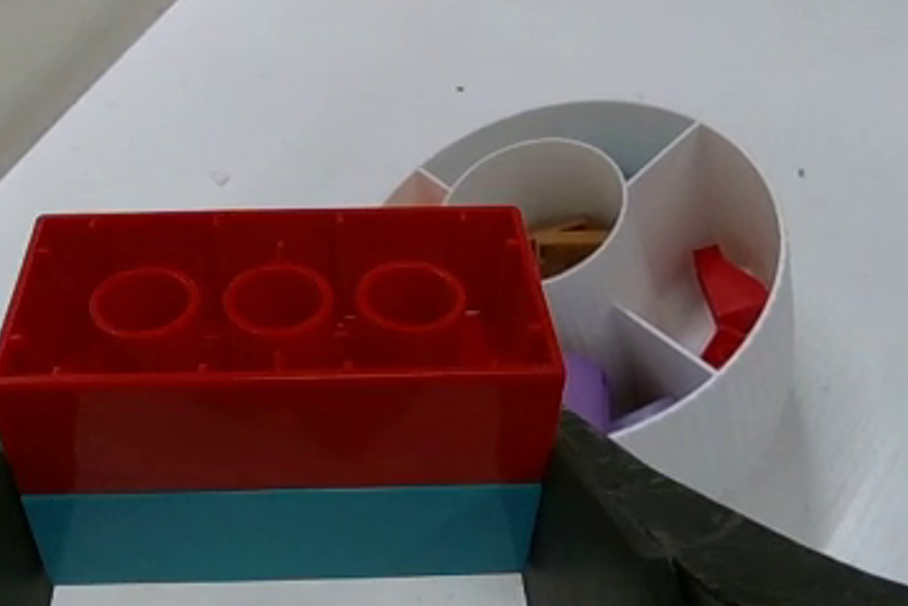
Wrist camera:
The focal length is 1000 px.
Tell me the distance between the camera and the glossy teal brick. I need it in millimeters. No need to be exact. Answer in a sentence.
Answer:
The estimated depth of the glossy teal brick from the camera is 124 millimetres.
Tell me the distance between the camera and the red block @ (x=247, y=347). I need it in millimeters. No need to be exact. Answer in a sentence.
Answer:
The estimated depth of the red block @ (x=247, y=347) from the camera is 113 millimetres.
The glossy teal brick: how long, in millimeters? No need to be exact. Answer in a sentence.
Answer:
The estimated length of the glossy teal brick is 62 millimetres.
